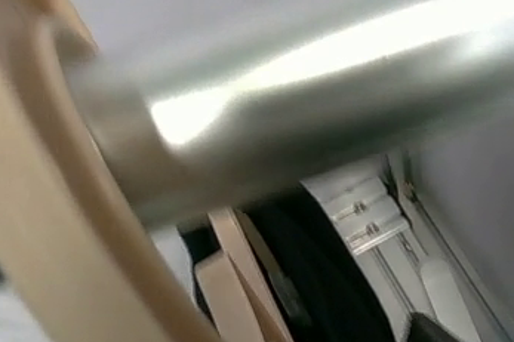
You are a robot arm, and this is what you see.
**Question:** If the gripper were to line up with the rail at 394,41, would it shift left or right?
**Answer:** right

